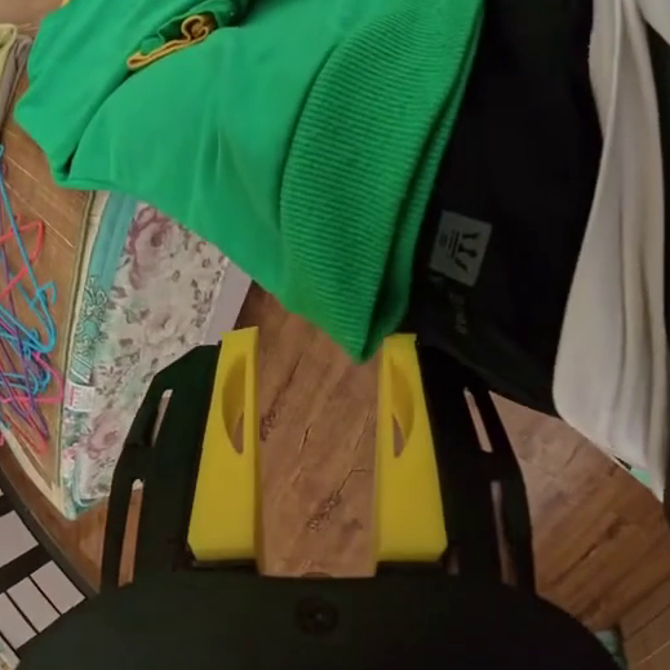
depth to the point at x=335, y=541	103.1 cm
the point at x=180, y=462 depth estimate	7.6 cm
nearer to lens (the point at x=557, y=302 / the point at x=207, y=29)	The point at x=557, y=302
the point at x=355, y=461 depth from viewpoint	93.6 cm
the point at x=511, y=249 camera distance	12.3 cm
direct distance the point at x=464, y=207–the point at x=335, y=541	113.9 cm
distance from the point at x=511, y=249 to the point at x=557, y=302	2.6 cm
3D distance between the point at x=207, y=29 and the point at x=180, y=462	31.6 cm
